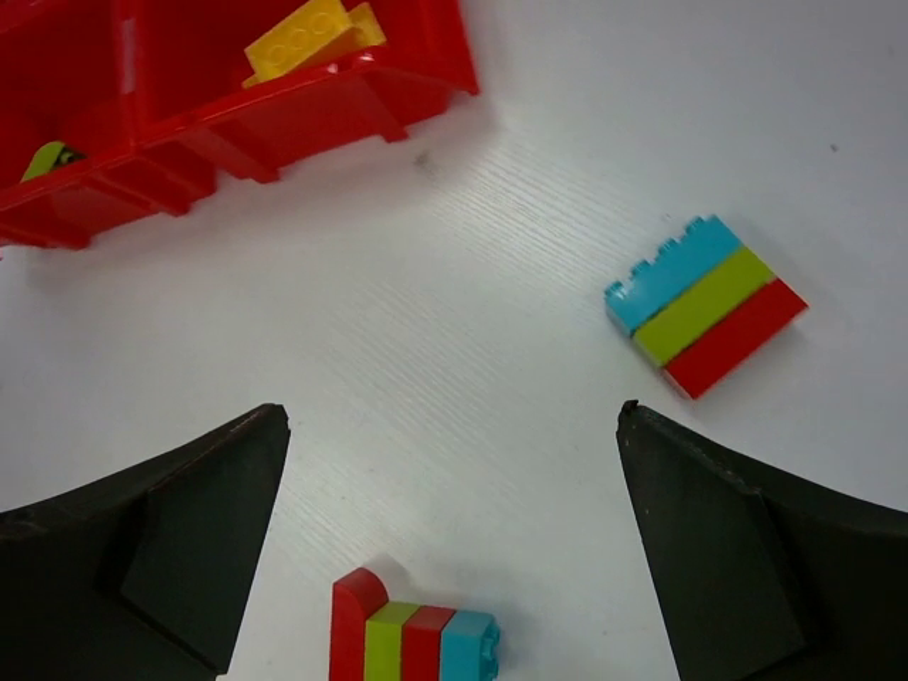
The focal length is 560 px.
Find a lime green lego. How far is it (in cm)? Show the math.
Pixel: (742, 275)
Endpoints: (644, 352), (759, 261)
Span in pixels = √((759 - 644)² + (352 - 261)²) = 147 px
Real span ≈ 6.4 cm
Depth = focal length · real span / span in pixels = 560 · 6.4 / 147 = 24.4 cm
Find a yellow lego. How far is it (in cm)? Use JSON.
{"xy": [317, 34], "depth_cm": 32.2}
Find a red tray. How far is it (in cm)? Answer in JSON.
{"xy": [131, 81], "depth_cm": 30.0}
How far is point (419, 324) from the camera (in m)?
0.320
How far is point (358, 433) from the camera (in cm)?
32.2
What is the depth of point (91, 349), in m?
0.387
